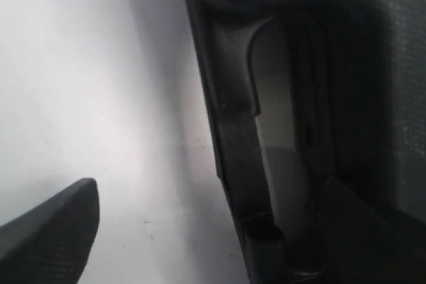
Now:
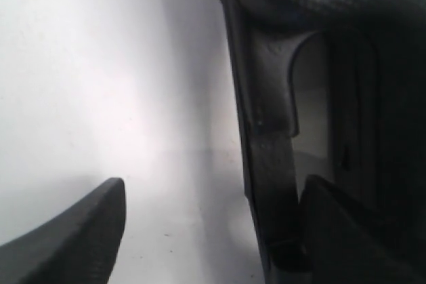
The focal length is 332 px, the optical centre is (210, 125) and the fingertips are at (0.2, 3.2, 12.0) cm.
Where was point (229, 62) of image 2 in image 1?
[194, 51]
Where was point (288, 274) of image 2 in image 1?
[261, 244]
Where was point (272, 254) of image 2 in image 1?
[246, 228]
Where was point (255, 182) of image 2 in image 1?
[225, 160]
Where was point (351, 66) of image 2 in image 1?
[308, 51]
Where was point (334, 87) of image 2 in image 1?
[296, 72]
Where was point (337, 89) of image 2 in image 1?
[298, 73]
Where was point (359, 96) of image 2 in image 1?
[315, 77]
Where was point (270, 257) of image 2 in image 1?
[244, 232]
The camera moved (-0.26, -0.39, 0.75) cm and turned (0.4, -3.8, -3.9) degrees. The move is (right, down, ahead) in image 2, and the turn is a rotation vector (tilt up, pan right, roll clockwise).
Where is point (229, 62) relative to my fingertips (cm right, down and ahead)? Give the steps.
In image 1: (194, 51)
Lens distortion: small
Without the rotation = (194, 51) rotated by (-0.4, 3.8, 3.9) degrees = (221, 53)
Parallax in y = 53 - 62 = -9 px, too small to triangulate
Depth ≈ 12.9 cm
Right of the camera = (x - centre x) * depth / focal length = (229 - 210) * 12.9 / 332 = 0.7 cm
Down from the camera = (y - centre y) * depth / focal length = (62 - 125) * 12.9 / 332 = -2.4 cm
Offset = (right, down, depth) - fingertips = (0.7, -2.4, 12.9) - (0.2, 3.2, 12.0) = (0.5, -5.6, 0.9) cm
Between the fingers? no
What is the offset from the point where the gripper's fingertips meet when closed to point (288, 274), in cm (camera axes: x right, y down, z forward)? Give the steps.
In image 1: (261, 244)
Lens distortion: small
Without the rotation = (261, 244) rotated by (-0.4, 3.8, 3.9) degrees = (275, 252)
Parallax in y = 252 - 274 = -22 px
Pixels from centre = 252 - 125 = 127 px
Depth = (focal length * move down - pixels from centre * move ahead) / parallax = (332 * (-0.39) - 127 * 0.75) / (-22) = (-129.48 - 95.25) / (-22) = -224.73 / (-22) = 10.2 cm
Right of the camera = (x - centre x) * depth / focal length = (288 - 210) * 10.2 / 332 = 2.4 cm
Down from the camera = (y - centre y) * depth / focal length = (274 - 125) * 10.2 / 332 = 4.6 cm
Offset = (right, down, depth) - fingertips = (2.4, 4.6, 10.2) - (0.2, 3.2, 12.0) = (2.2, 1.4, -1.8) cm
Between the fingers? maybe
